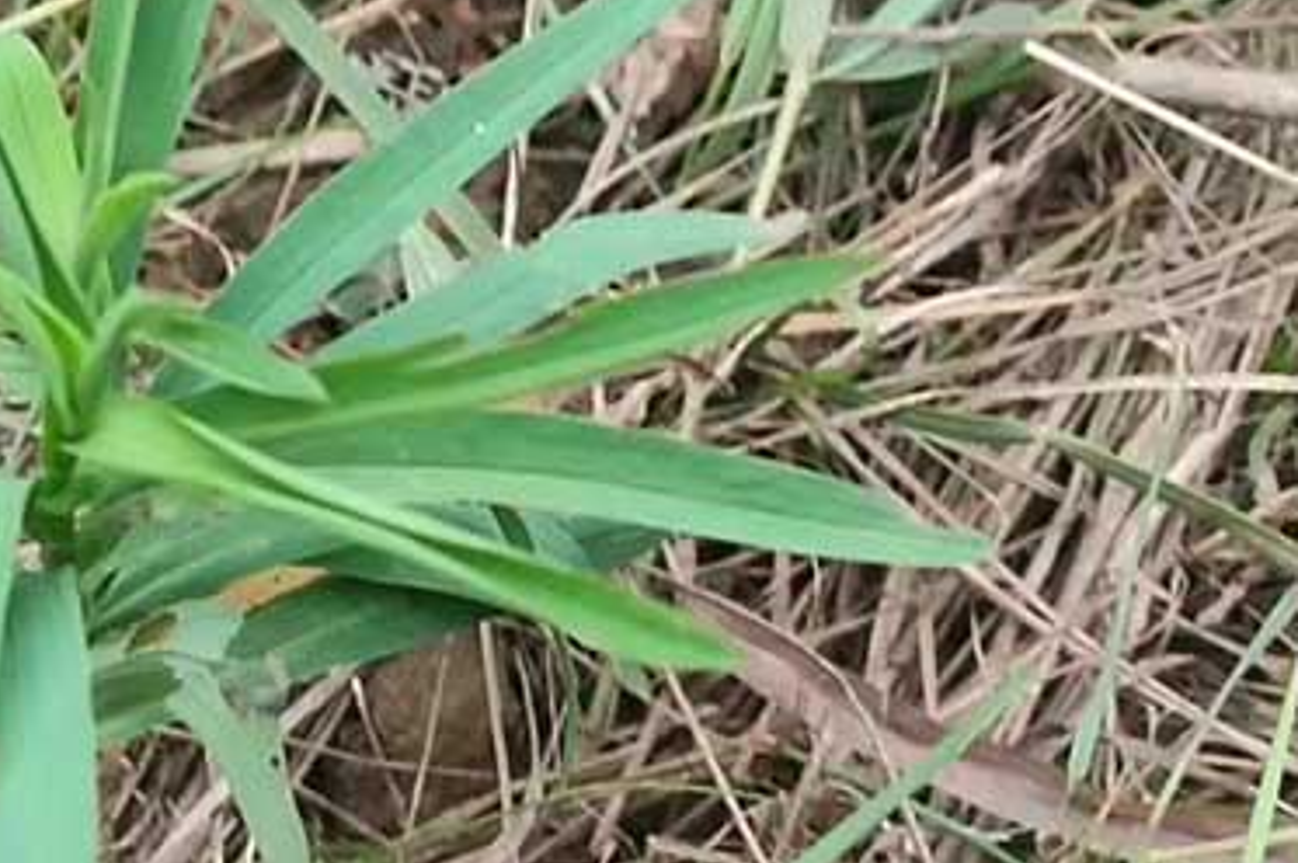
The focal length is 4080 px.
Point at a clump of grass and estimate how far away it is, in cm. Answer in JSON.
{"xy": [168, 464], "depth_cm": 51.3}
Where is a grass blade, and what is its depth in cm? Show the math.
Position in the image: (628, 485)
Edge pixels: (273, 450), (983, 548)
Apparent span = √((983 − 273)² + (548 − 450)²) = 717 px
True span ≈ 9.3 cm
Depth = focal length × true span / apparent span = 4080 × 9.3 / 717 = 52.9 cm
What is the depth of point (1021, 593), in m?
0.653
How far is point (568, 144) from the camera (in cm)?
68.9
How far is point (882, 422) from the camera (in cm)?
66.0
